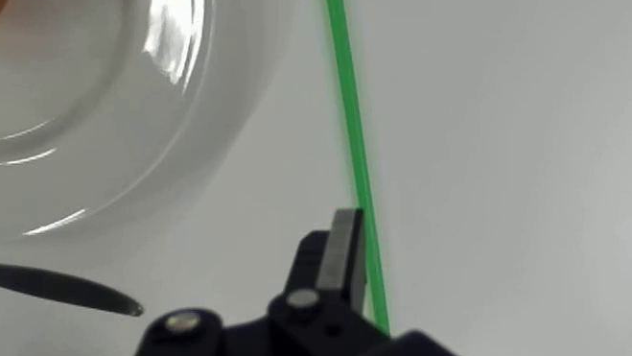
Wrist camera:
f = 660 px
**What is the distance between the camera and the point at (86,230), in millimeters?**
Around 376 millimeters.

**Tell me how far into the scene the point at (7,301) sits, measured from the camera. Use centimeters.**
Its depth is about 39 centimeters.

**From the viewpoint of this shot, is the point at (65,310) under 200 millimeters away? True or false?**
False

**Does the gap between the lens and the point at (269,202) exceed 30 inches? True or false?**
False

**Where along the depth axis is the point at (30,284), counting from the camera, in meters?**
The camera is 0.39 meters from the point at (30,284).

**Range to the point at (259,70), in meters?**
Depth: 0.34 meters.

